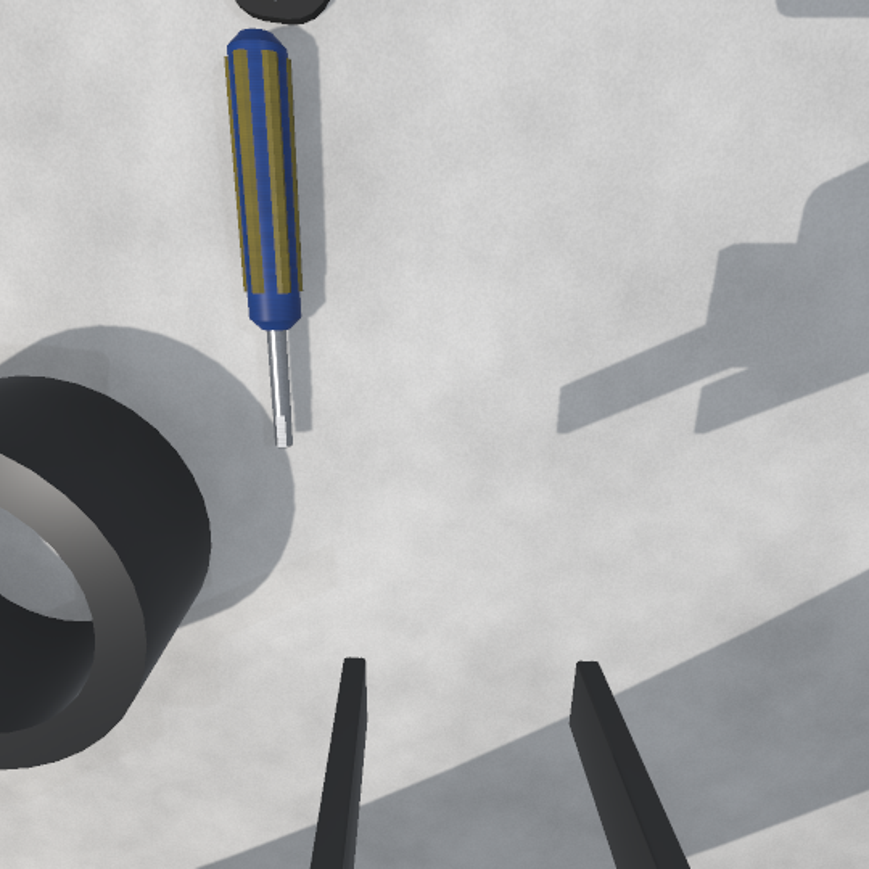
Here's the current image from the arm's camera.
1. alignment move for the screwdriver at (267, 198)? Answer in a sentence.
Correction is 4.6 cm left and 8.3 cm up.
2. Which way to the surface at (568, 760) from the tool tip, left or right? Tell me briefly.
Right, that's it.
3. In this image, how far are the gripper's fingertips from the surface at (391, 692)? Tell me briefly.
About 11.9 cm straight-line.
